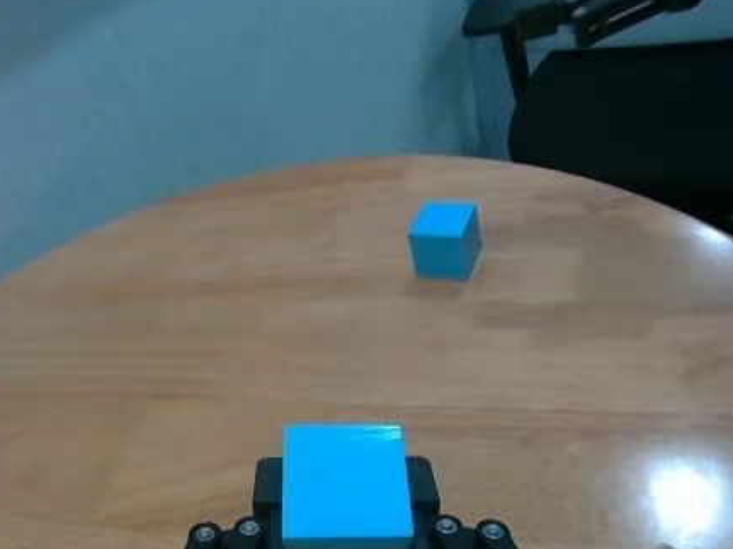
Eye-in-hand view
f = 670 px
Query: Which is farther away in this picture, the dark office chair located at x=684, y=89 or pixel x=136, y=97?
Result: The dark office chair located at x=684, y=89.
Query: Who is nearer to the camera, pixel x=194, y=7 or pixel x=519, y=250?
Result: Pixel x=519, y=250.
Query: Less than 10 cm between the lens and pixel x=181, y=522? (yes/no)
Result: No.
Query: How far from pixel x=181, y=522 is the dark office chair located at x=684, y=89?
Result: 108.8 cm.
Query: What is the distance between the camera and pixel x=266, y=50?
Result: 77.7 cm.
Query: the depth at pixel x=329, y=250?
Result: 41.9 cm.
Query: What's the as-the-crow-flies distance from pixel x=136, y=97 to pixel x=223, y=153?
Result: 13.6 cm.
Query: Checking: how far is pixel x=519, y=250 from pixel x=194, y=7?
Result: 46.0 cm.
